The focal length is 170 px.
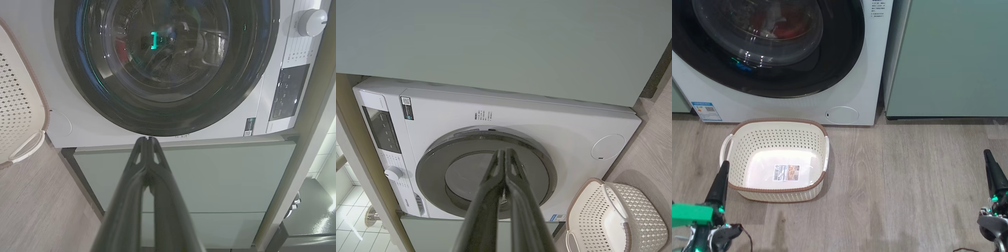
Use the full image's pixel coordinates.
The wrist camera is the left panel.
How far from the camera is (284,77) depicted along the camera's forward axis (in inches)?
17.82

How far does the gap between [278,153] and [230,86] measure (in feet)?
1.079

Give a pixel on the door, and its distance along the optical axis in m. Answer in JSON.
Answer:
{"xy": [166, 115], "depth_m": 0.475}

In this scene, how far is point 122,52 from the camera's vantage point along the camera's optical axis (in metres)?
0.435

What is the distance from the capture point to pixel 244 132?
53.7cm

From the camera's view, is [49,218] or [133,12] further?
[49,218]

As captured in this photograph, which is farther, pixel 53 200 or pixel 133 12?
pixel 53 200

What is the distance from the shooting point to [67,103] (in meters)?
0.497

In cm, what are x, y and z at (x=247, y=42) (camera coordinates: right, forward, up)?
(17.2, 38.1, 18.1)

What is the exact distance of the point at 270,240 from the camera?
2.978 ft

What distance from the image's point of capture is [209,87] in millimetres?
455

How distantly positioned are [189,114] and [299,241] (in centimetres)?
82.7

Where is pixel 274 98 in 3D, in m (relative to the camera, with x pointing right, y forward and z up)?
(0.284, 0.483, 0.074)

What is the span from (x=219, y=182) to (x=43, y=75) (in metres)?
0.686

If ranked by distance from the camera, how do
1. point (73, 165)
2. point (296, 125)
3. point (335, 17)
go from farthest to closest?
point (73, 165) > point (296, 125) > point (335, 17)

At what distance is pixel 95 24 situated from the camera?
362mm

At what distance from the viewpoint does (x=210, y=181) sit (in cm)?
67.3

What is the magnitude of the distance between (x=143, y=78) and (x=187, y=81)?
120 mm
